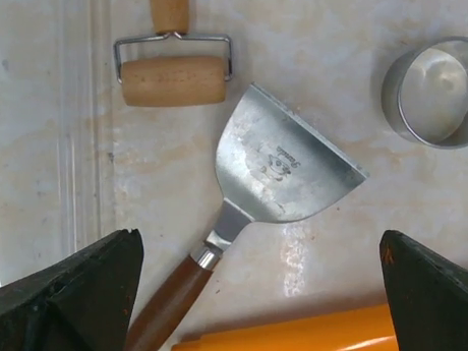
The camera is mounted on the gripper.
left or right the orange cylinder seen at [285, 344]	right
the brown handle seen at [173, 303] horizontal side vs hand	left
TCP to the brown handle seen at [173, 303] along tool axis	1.6 inches
